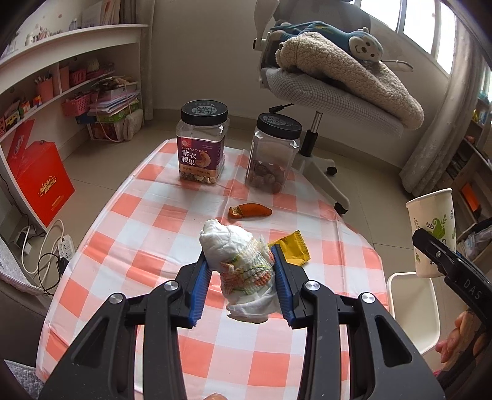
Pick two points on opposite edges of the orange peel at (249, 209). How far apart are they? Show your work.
Physical size ≈ 8.6 cm
Edge pixels: (228, 212), (270, 208)
Size in the image = sqrt((270 - 228)^2 + (212 - 208)^2) = 42 px
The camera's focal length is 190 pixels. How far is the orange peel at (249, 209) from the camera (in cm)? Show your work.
Distance = focal length * physical size / size in the image = 190 * 8.6 / 42 = 38.9 cm
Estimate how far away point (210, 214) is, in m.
0.368
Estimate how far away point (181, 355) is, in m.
0.189
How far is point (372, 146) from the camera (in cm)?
113.0
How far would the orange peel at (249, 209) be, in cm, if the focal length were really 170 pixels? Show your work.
Distance = focal length * physical size / size in the image = 170 * 8.6 / 42 = 34.8 cm
